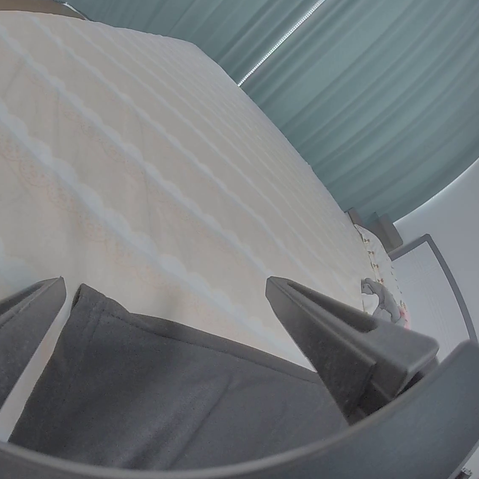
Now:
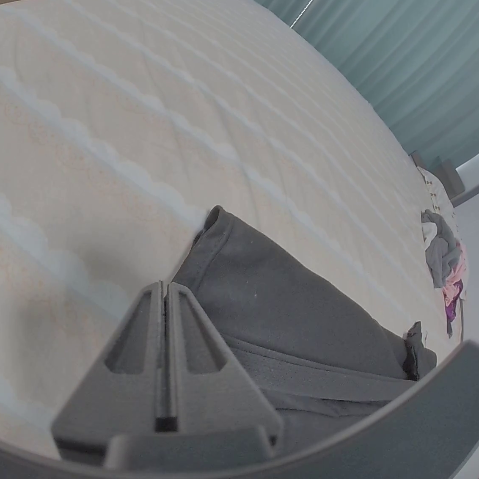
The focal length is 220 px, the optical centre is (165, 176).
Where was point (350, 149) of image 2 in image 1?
[286, 236]
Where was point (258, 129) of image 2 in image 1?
[145, 245]
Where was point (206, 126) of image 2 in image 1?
[39, 256]
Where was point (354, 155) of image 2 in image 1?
[291, 244]
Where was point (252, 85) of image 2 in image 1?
[159, 163]
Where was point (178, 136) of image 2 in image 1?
out of view
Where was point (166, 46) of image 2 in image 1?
[37, 101]
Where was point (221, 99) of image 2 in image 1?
[91, 194]
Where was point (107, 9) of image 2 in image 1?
out of view
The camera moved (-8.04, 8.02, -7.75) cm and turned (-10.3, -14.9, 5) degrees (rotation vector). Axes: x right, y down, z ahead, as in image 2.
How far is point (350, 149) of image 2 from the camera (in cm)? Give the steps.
Match in image 1: (286, 236)
Lens distortion: too large to triangulate
Depth ≈ 36.8 cm
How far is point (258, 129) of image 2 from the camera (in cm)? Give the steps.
Match in image 1: (145, 245)
Lens distortion: too large to triangulate
Depth ≈ 25.3 cm
